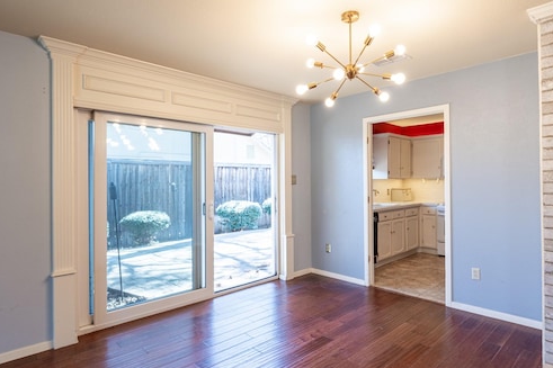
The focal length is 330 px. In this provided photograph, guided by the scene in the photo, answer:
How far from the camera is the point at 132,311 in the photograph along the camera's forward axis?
328 cm

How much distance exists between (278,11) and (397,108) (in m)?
2.17

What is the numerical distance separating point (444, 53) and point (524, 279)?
2.19m

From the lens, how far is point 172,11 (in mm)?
2292

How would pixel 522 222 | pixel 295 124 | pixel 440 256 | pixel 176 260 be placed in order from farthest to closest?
pixel 440 256 → pixel 295 124 → pixel 176 260 → pixel 522 222

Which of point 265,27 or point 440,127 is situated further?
point 440,127

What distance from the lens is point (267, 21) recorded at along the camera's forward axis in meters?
2.42

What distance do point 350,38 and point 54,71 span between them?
2.40 metres

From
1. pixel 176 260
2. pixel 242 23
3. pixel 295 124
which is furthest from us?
pixel 295 124

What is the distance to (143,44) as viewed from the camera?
283 cm

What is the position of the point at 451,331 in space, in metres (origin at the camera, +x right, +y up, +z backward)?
(1.56, -1.31, -2.91)

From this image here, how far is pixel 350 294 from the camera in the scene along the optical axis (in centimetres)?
393

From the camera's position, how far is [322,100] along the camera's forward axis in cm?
470

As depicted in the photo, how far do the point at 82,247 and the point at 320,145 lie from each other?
10.4ft

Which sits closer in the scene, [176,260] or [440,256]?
[176,260]

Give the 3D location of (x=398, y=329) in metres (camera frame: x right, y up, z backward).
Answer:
(1.11, -1.32, -2.97)

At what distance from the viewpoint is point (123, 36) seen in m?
2.68

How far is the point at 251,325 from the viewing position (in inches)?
122

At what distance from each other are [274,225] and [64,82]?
2.90 meters

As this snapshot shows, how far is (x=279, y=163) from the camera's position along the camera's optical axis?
4577mm

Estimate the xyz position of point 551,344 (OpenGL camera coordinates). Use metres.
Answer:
(1.85, -1.08, -2.18)

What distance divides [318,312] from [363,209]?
1.49m

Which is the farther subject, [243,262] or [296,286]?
[243,262]
